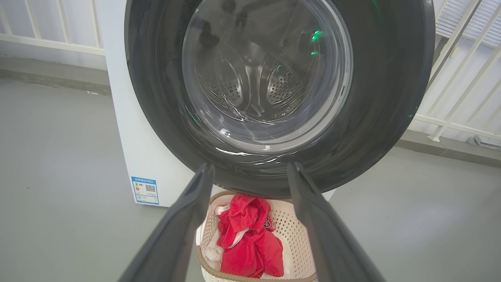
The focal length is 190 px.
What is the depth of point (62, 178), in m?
0.652
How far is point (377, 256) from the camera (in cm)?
63.9
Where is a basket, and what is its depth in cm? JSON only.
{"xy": [291, 232], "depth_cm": 59.1}
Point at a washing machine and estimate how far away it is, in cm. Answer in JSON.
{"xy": [260, 83], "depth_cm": 43.0}
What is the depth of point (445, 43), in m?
1.164
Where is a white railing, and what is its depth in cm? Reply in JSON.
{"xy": [82, 50], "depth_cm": 109.4}
